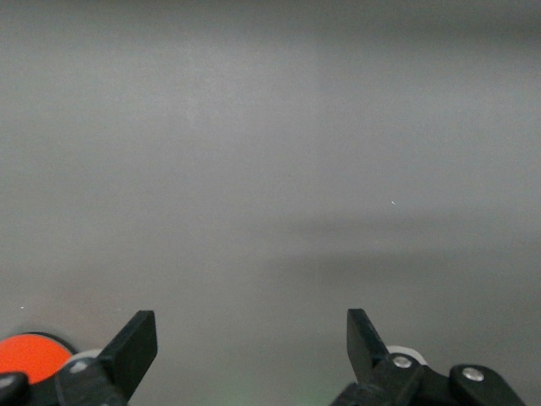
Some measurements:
Less than 0.3 m between the lens and point (131, 300)? True or false? Answer: false
Less than 0.26 m between the lens and point (184, 134)? True or false? Answer: false
Less than 1.2 m between the lens and point (230, 18)? True or false? Answer: true
Less than 0.81 m between the lens and point (324, 263)? True or false? Answer: true
Less than 0.96 m between the lens and point (307, 41)? True or false? Answer: true
